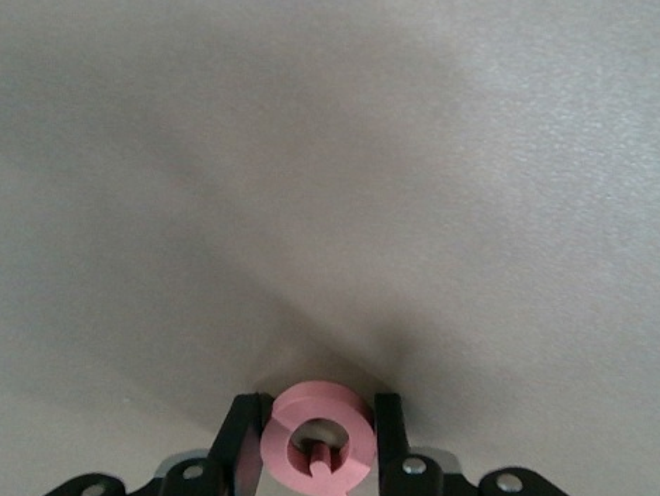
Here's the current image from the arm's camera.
Query: For this image, determine the depth of the spot at pixel x=110, y=112. Report lengths in cm.
Result: 14.1 centimetres
Query: For this image, determine the depth of the spot at pixel x=565, y=199. Report lengths in cm.
Result: 13.5 centimetres
Query: For this image, determine the depth of the spot at pixel x=629, y=285. Report lengths in cm.
Result: 13.9 centimetres
Query: For this image, determine the depth of the spot at pixel x=556, y=195. Report lengths in cm.
Result: 13.5 centimetres
